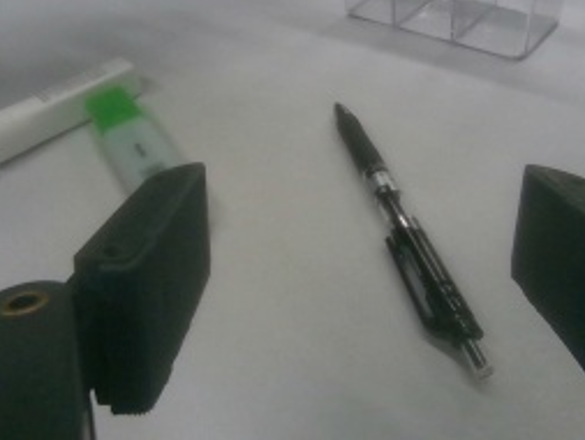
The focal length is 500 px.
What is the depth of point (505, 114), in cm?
24.8
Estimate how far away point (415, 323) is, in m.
0.17
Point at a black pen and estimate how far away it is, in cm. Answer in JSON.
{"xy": [408, 239], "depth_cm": 18.6}
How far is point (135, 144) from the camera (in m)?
0.24
